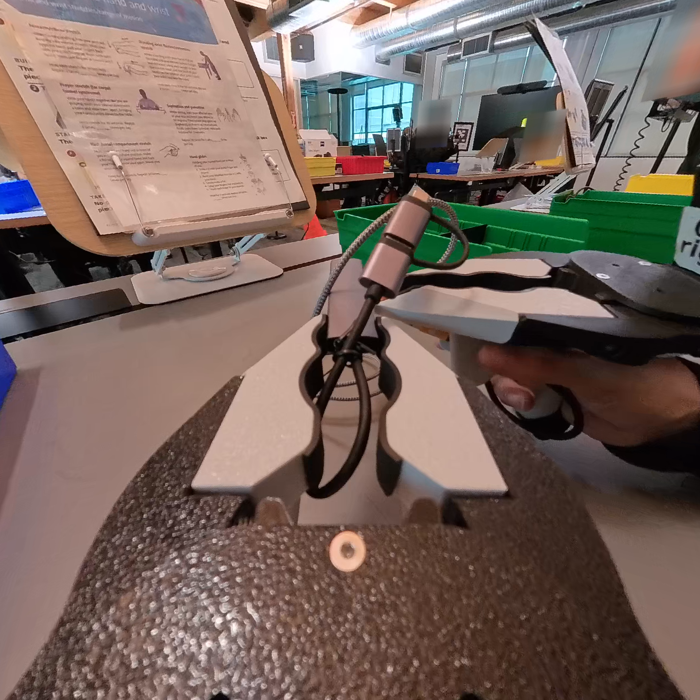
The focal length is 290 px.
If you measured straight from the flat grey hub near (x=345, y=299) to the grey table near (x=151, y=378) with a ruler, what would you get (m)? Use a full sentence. A straight line from the flat grey hub near (x=345, y=299) to the grey table near (x=151, y=378) would be 0.239 m long.
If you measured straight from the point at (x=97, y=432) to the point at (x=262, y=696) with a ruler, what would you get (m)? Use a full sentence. A straight line from the point at (x=97, y=432) to the point at (x=262, y=696) would be 0.266 m long.
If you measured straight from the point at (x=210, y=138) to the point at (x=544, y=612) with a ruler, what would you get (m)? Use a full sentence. A straight line from the point at (x=210, y=138) to the point at (x=544, y=612) would be 0.523 m long.
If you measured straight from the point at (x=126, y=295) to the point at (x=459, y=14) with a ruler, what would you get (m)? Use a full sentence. A straight line from the point at (x=126, y=295) to the point at (x=459, y=14) would be 7.212 m long.
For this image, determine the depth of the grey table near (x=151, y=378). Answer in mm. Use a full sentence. The distance between the lens and the grey table near (x=151, y=378) is 282 mm.
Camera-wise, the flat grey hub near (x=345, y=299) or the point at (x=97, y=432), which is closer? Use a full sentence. Of the point at (x=97, y=432) and the flat grey hub near (x=345, y=299), the one nearer the lens is the flat grey hub near (x=345, y=299).
